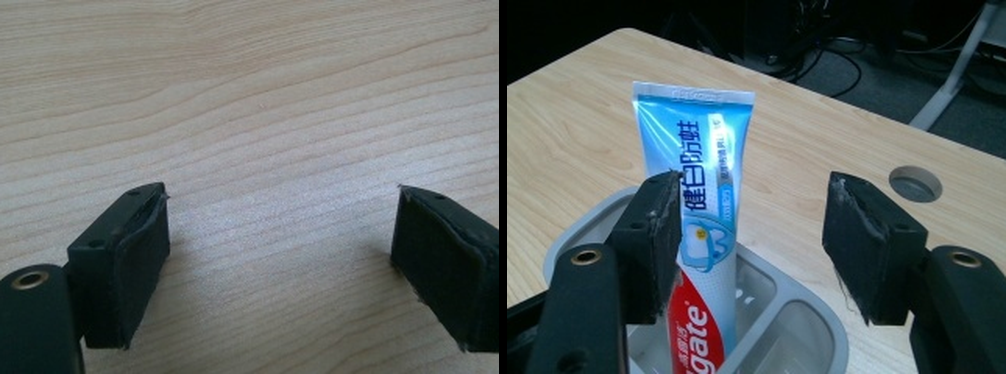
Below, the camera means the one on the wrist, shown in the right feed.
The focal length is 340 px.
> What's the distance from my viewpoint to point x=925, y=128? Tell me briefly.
Approximately 1335 millimeters.
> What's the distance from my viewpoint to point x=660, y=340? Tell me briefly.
Approximately 244 millimeters.
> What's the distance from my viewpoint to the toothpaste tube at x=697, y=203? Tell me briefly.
Approximately 150 millimeters.
